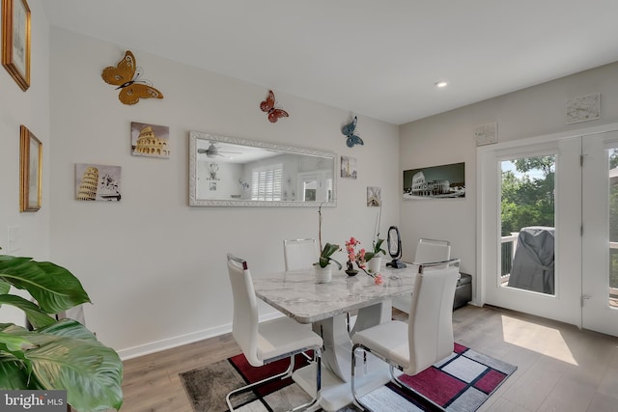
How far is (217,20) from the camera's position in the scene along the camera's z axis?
2.07 m

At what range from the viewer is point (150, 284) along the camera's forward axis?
2484 millimetres

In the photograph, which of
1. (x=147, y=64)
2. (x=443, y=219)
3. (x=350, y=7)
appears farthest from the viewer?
(x=443, y=219)

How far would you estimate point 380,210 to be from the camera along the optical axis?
429 centimetres

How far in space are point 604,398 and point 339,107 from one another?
11.7ft

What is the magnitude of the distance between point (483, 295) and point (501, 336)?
893mm

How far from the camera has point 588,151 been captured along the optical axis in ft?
9.32

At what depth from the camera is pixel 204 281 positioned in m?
2.76

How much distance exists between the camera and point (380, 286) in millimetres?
2021

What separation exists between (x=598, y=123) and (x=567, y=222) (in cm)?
100

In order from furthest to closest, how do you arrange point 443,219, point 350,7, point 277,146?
1. point 443,219
2. point 277,146
3. point 350,7

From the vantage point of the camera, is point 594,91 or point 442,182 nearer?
point 594,91

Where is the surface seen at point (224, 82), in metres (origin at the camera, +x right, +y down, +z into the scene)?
(-0.86, -1.25, 2.87)

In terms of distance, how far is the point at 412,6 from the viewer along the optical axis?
1.92m

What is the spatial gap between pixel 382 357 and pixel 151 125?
100 inches

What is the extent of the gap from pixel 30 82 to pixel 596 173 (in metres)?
4.55

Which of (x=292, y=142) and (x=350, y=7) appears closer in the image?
(x=350, y=7)

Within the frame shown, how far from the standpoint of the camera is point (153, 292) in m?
2.50

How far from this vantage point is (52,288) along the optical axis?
1.92ft

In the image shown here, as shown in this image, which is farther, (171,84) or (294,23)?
(171,84)

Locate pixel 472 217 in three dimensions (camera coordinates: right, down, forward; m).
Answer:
(2.11, 0.15, 3.65)

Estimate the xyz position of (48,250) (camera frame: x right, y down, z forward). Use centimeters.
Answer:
(-191, 33, 208)

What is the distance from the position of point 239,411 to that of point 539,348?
8.53 feet
